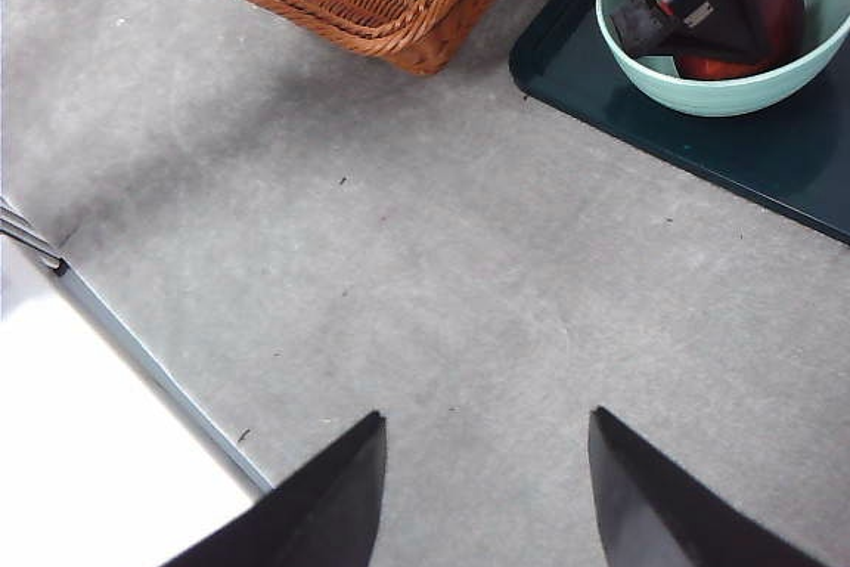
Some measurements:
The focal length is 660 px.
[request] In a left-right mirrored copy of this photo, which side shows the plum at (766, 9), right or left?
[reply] left
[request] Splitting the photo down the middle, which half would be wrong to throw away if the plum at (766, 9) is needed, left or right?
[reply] right
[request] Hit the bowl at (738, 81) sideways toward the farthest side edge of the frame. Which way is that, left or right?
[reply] left
